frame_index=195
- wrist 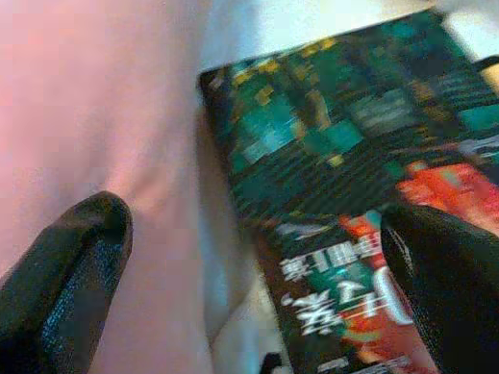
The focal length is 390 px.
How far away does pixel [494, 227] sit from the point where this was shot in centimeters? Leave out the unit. 16.1
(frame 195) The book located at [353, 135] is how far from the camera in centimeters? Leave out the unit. 18.9
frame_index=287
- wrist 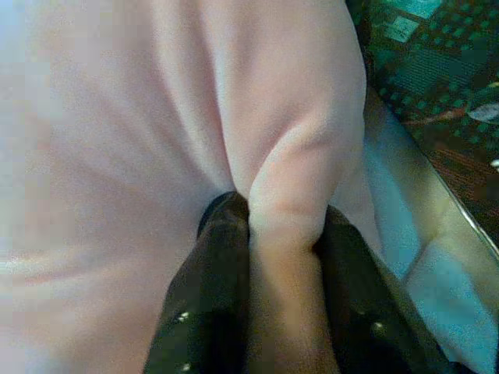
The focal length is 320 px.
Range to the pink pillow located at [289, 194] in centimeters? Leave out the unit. 7.9
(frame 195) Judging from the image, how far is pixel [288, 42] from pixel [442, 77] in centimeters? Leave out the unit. 9.4
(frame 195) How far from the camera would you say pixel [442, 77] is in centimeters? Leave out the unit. 20.0
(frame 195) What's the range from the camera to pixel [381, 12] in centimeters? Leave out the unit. 24.8
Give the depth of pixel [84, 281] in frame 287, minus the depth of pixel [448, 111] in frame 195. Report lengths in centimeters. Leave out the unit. -9.6
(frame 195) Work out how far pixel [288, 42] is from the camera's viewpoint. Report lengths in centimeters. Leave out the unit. 24.8
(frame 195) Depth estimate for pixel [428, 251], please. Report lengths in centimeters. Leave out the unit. 8.3
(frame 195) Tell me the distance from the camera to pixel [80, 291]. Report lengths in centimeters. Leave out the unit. 6.8
